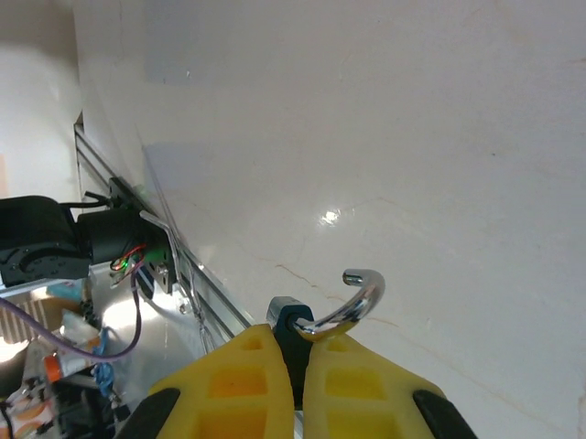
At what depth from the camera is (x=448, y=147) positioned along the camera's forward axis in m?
0.148

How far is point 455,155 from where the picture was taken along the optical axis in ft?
0.480

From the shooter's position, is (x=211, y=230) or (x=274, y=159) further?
(x=211, y=230)

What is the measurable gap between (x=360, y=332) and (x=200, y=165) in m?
0.195

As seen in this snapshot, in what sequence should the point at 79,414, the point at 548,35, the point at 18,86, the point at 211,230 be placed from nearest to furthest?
the point at 548,35, the point at 211,230, the point at 18,86, the point at 79,414

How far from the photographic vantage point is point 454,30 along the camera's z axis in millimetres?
138

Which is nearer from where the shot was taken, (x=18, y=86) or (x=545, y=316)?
(x=545, y=316)

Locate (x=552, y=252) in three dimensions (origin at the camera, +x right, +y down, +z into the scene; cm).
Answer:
(9.3, 1.2, 12.7)

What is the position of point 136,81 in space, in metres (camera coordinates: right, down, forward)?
(-0.168, -0.150, 0.390)

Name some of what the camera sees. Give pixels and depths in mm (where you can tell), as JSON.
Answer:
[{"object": "padlock", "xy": [291, 322], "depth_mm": 89}, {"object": "shackle", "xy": [352, 304]}]

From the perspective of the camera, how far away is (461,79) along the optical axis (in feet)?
0.456

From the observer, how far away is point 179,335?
0.430 metres

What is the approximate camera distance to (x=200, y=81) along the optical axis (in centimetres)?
28.8

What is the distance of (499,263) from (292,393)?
4.44 inches

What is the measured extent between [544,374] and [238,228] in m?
0.209

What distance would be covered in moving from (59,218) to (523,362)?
414mm

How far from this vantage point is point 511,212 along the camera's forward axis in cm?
13.5

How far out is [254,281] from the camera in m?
0.280
